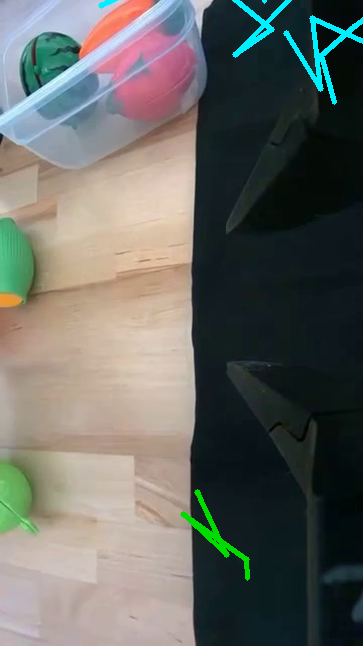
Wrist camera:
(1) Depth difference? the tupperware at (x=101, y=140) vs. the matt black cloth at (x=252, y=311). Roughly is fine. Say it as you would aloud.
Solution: Six centimetres.
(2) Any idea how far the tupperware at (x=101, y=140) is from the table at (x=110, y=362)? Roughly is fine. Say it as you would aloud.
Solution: Eighteen centimetres.
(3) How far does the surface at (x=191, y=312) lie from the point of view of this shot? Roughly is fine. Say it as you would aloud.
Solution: Twenty-four centimetres.
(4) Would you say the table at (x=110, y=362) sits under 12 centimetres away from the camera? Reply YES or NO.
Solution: NO.
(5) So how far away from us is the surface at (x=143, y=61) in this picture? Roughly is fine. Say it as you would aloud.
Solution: Twenty-one centimetres.
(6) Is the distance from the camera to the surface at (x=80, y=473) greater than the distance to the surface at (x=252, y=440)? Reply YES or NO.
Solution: YES.
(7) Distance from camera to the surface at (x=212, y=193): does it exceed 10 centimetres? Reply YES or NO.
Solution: YES.
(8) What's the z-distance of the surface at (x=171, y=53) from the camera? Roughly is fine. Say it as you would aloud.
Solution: Twenty-one centimetres.
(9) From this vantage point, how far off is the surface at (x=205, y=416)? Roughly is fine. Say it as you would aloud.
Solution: Twenty-one centimetres.
